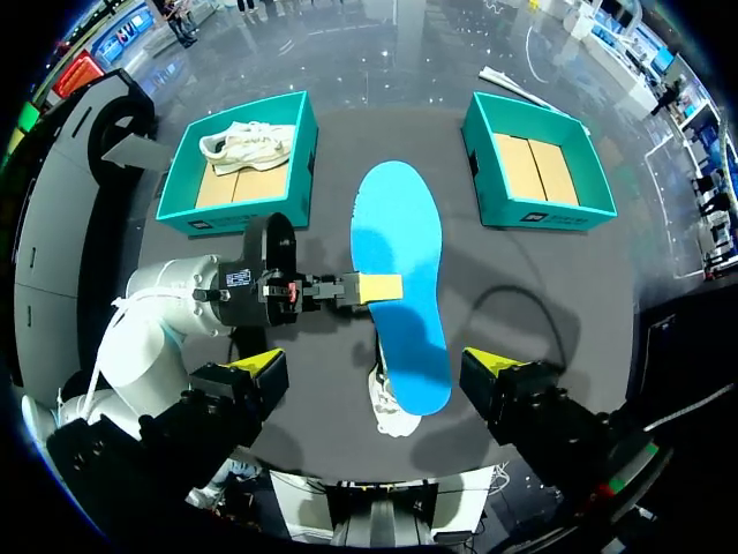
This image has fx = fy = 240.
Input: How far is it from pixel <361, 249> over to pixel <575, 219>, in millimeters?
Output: 545 millimeters.
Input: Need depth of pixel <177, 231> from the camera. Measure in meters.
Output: 0.546 meters.
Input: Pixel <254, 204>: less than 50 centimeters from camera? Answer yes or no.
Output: Yes.
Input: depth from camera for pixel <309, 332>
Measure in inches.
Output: 19.2 inches.
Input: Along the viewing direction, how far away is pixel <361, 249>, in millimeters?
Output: 228 millimeters.
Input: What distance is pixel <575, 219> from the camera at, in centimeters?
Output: 43.3 centimeters.
